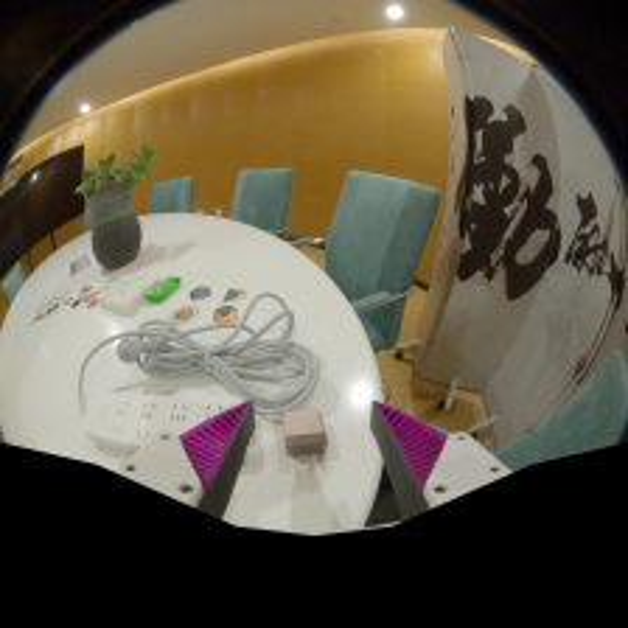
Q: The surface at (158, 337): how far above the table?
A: It's 5.7 cm up.
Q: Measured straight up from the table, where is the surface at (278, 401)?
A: It's 2.8 cm up.
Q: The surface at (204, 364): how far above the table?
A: It's 2.8 cm up.
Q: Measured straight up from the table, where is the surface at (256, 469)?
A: Its height is 0.0 cm.
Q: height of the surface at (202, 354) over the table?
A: Its height is 3.9 cm.
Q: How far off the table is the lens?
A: The camera is at 24.7 cm.
